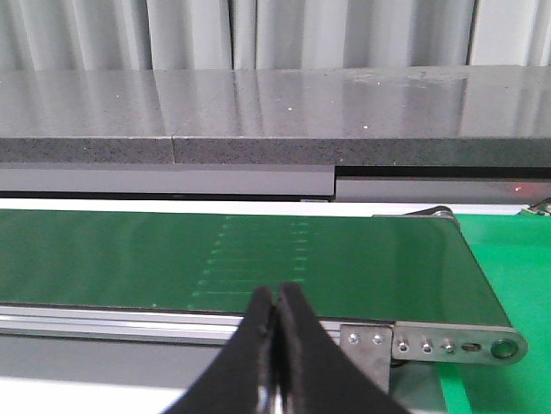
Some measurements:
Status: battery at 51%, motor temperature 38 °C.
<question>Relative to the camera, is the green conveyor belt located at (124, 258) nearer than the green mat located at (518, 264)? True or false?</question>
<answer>true</answer>
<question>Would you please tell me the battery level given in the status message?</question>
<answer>The battery is at 51%.</answer>
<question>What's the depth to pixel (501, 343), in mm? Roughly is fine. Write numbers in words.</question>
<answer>two hundred eighty-five millimetres</answer>
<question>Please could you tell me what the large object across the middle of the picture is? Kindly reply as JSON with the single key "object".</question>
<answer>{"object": "conveyor belt"}</answer>
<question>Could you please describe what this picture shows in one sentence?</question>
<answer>A dark green conveyor belt with a metal side frame runs across the view in front of a grey stone-like ledge, with a brighter green surface at the right and a blurry dark shape at the bottom centre.</answer>
